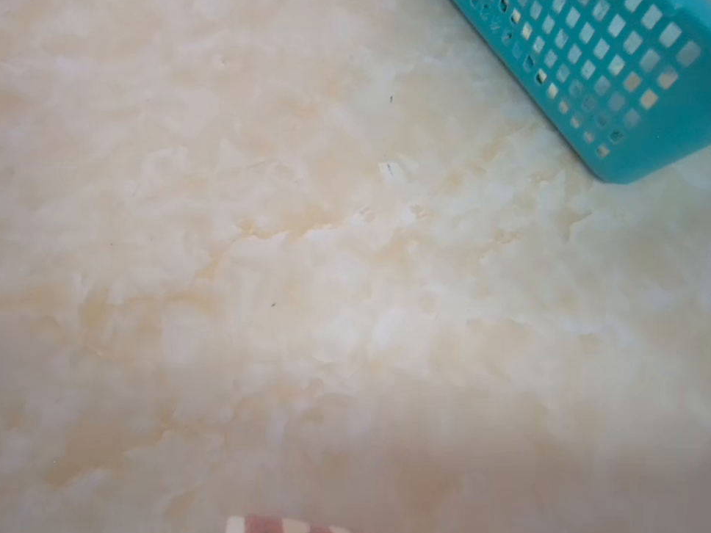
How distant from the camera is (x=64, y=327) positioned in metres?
0.201

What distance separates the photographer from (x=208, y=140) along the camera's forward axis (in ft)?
0.849

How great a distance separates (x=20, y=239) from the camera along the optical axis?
212mm

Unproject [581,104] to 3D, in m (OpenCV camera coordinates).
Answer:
(0.117, -0.080, 0.288)

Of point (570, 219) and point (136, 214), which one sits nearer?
point (136, 214)

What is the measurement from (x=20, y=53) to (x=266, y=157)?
0.486 ft

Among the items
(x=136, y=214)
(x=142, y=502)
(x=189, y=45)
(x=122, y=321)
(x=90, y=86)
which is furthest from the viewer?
(x=189, y=45)

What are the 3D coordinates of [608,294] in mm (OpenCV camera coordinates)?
(128, 14, 278)

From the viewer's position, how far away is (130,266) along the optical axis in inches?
8.65

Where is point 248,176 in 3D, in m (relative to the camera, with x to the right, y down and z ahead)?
(-0.058, -0.044, 0.255)

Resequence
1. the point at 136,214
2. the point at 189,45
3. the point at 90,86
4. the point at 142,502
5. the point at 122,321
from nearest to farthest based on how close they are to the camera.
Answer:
the point at 142,502 < the point at 122,321 < the point at 136,214 < the point at 90,86 < the point at 189,45

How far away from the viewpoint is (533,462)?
0.230 m

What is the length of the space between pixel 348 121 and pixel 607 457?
202 millimetres

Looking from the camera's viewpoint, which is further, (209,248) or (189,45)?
(189,45)

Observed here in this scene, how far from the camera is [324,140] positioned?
276 mm

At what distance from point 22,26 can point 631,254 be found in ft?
1.179

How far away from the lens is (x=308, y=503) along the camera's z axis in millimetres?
199

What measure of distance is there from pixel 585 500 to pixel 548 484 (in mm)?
17

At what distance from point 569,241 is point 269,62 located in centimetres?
19.3

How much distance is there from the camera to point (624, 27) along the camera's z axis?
243 mm

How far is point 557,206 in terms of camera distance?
0.967 ft

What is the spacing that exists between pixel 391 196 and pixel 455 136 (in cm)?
5.9
